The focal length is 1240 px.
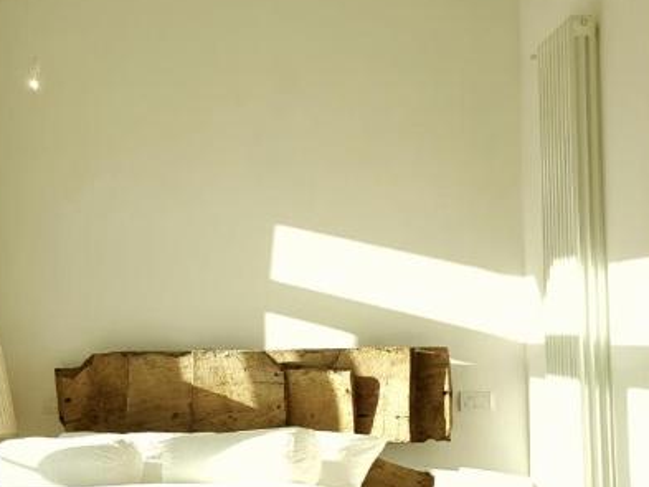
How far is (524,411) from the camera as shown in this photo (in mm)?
6046

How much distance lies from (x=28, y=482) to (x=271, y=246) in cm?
174

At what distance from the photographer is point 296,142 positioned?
6.43 metres

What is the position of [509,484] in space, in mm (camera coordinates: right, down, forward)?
(903, 1178, 6003)

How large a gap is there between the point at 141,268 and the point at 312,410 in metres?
1.24

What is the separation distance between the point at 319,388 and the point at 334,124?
1.38 m

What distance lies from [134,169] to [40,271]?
74 cm

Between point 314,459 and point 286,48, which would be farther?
point 286,48

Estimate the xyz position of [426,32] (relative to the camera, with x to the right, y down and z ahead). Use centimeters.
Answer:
(52, -108, 638)

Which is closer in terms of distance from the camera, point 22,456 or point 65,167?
point 22,456

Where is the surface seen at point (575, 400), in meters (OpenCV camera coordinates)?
(1.00, 0.62, 4.89)

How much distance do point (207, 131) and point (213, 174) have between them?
235mm

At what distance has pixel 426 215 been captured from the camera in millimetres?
6241

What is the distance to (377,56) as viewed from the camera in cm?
641

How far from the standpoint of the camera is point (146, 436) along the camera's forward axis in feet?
18.7

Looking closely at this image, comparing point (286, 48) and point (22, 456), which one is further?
point (286, 48)

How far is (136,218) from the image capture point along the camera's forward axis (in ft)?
21.5

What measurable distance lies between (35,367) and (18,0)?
1999mm

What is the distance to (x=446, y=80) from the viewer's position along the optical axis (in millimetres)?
6329

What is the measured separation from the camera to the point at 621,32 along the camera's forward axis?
15.3ft

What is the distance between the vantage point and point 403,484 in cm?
598
